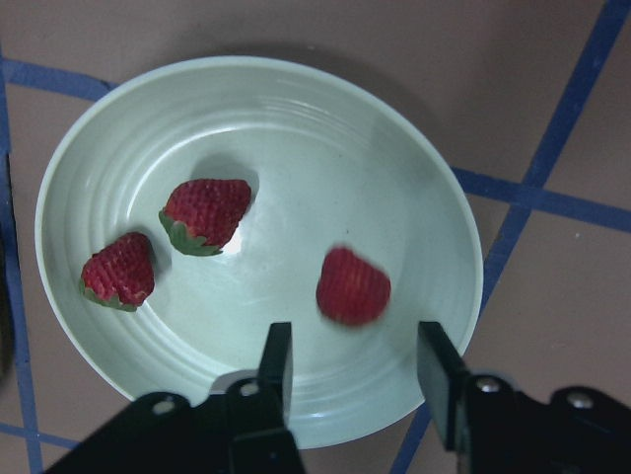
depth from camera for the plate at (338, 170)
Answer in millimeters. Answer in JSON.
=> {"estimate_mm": 198}
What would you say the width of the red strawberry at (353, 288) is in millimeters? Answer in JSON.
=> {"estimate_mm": 34}
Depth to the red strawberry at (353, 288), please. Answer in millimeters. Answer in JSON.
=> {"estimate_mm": 212}
